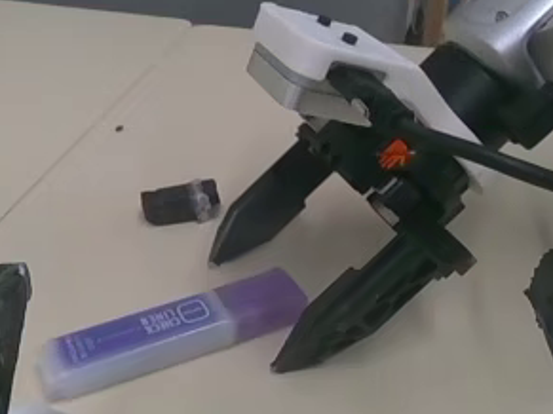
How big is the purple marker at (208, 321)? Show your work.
Actual span ≈ 11.0 cm
Opposite edges: (40, 375), (303, 292)
Span in the image = sqrt((303 - 40)^2 + (375 - 292)^2) = 276 px
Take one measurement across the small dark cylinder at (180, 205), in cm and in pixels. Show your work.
Actual span ≈ 3.9 cm
Opposite edges: (142, 214), (218, 197)
Span in the image = sqrt((218 - 142)^2 + (214 - 197)^2) = 78 px
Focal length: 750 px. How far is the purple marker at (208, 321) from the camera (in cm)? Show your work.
Depth = focal length * actual span / span in the image = 750 * 11.0 / 276 = 29.9 cm
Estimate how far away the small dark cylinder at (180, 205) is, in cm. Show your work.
Depth = focal length * actual span / span in the image = 750 * 3.9 / 78 = 37.5 cm
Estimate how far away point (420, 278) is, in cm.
27.6
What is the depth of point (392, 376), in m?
0.29
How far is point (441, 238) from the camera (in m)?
0.27
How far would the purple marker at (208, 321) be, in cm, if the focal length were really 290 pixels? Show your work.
Depth = focal length * actual span / span in the image = 290 * 11.0 / 276 = 11.6 cm
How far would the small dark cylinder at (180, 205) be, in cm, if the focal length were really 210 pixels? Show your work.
Depth = focal length * actual span / span in the image = 210 * 3.9 / 78 = 10.5 cm
